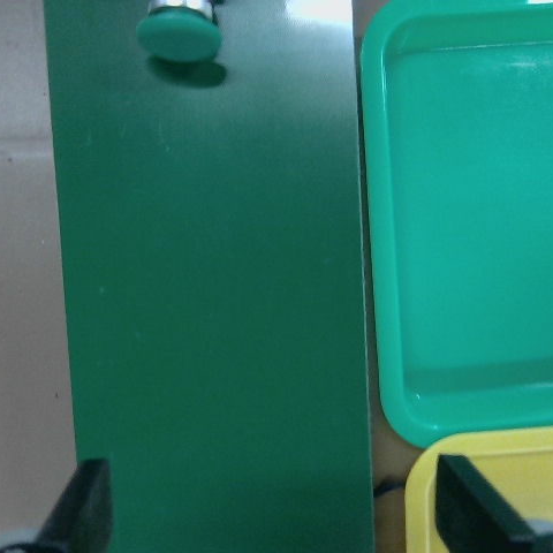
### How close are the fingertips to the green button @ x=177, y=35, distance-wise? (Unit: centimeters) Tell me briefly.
Right now, the green button @ x=177, y=35 is 19.2 cm from the gripper tips.

